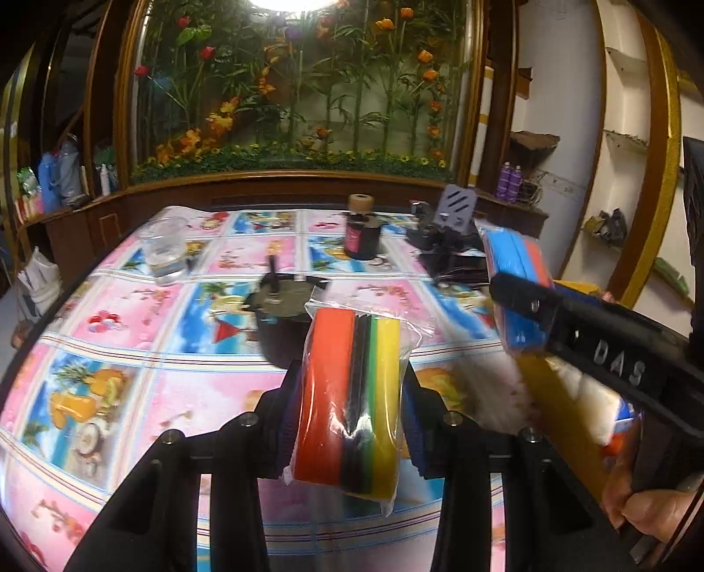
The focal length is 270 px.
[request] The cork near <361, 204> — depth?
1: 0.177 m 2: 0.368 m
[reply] 2
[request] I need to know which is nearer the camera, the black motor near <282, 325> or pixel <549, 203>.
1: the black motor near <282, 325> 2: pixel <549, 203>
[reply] 1
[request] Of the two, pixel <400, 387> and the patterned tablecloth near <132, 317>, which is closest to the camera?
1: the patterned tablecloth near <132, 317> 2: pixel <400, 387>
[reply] 2
